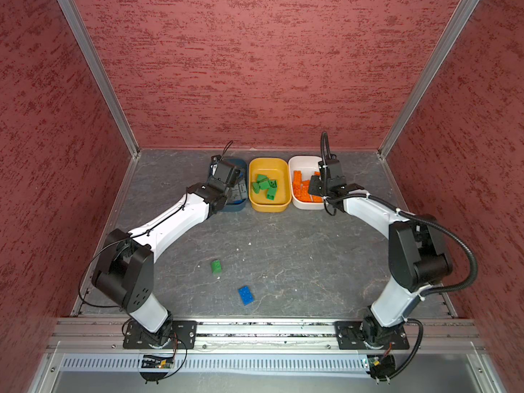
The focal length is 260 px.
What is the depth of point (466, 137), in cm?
80.6
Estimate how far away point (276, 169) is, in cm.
113.4
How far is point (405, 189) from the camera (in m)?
1.120
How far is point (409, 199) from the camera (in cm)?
109.2
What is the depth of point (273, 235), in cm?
96.5
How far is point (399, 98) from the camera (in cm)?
104.5
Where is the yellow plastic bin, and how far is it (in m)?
(276, 169), 1.137 m
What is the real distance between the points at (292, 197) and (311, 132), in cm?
35.5
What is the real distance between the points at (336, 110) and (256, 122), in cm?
34.0
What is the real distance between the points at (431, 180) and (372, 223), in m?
0.530
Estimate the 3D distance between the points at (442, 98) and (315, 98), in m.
0.429
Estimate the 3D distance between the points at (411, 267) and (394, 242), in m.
0.050
